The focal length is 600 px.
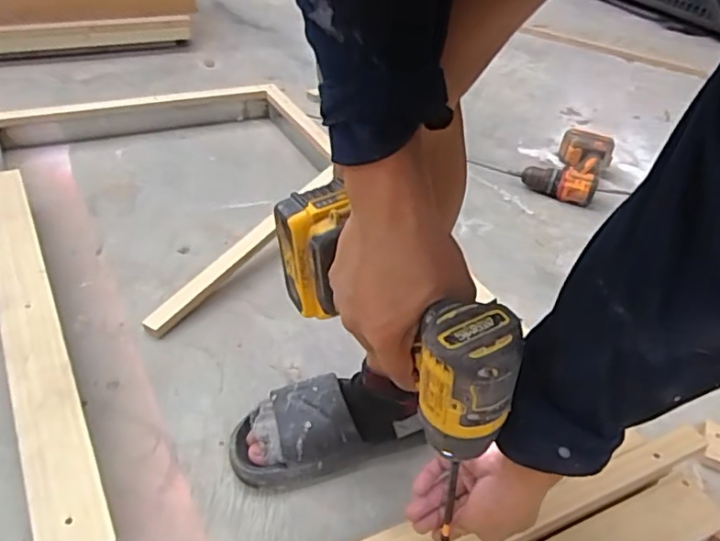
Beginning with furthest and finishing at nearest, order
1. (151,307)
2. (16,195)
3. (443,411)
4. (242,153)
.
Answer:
(242,153) > (16,195) > (151,307) > (443,411)

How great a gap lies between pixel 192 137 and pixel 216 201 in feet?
0.895

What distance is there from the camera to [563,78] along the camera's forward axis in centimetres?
182.0

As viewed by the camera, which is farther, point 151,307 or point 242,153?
point 242,153

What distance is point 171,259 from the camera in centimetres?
100.8

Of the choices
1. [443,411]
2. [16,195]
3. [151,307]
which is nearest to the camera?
[443,411]

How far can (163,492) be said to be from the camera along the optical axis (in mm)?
669

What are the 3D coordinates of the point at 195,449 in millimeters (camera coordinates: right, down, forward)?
(-203, 222, 718)

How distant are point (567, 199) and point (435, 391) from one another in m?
0.973

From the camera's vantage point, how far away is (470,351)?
35.5 centimetres

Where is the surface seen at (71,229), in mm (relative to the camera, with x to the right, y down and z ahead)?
(-484, -65, 1012)

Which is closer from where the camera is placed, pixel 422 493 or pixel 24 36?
pixel 422 493

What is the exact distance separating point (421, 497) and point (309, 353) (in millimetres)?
375

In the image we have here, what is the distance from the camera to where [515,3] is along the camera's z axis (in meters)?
0.454

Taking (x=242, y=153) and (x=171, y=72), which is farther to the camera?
(x=171, y=72)

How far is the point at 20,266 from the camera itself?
32.80 inches

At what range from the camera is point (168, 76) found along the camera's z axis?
1579 millimetres

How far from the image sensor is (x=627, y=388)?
1.068 ft

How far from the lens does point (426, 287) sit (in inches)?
15.38

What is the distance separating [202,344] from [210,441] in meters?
0.167

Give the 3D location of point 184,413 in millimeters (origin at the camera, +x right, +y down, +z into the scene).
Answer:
(-227, 187, 759)

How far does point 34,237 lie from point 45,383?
30.6cm
